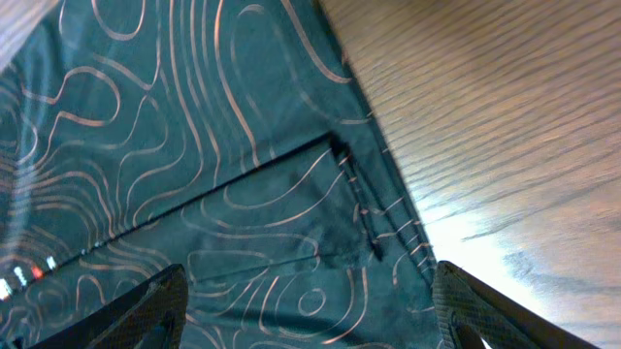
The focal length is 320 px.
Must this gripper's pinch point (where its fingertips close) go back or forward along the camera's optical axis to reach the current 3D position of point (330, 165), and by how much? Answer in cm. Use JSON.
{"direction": "forward", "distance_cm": 9.6}

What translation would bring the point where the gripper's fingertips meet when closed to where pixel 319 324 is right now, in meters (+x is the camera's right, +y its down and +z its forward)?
(0.009, 0.077, 0.137)

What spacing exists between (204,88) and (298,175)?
8.1 centimetres

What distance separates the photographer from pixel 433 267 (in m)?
0.193

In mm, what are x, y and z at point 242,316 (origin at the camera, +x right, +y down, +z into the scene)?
(-53, 115, 252)

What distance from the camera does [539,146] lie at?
0.156 meters

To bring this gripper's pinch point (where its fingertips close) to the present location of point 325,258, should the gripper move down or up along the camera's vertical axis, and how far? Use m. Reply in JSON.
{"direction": "down", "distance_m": 0.023}

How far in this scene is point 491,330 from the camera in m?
0.062

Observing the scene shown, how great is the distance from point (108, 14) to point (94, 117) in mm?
75

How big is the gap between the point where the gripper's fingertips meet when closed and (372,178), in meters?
0.104

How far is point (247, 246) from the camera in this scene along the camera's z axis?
22.8cm

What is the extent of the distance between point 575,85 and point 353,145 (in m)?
0.108

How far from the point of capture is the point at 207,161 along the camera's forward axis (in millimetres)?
216

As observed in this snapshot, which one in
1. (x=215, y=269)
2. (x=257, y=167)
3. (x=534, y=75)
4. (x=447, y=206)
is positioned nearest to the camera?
(x=534, y=75)

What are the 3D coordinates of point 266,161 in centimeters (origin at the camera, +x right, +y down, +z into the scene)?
(-2.6, -0.8, 20.3)

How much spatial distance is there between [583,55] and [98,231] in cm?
34.8

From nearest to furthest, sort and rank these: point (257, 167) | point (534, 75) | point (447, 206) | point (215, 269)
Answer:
point (534, 75) → point (447, 206) → point (257, 167) → point (215, 269)

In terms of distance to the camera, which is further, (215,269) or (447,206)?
(215,269)

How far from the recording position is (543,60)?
0.145 meters

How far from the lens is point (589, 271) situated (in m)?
0.168

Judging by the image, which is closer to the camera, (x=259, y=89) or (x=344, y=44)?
(x=344, y=44)

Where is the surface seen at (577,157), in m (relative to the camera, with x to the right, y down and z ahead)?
(0.133, -0.008, 0.153)

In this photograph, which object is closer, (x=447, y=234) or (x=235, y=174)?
(x=447, y=234)

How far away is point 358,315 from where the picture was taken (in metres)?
0.220

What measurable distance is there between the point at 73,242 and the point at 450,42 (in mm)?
339

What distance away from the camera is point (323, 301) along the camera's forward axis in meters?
0.224
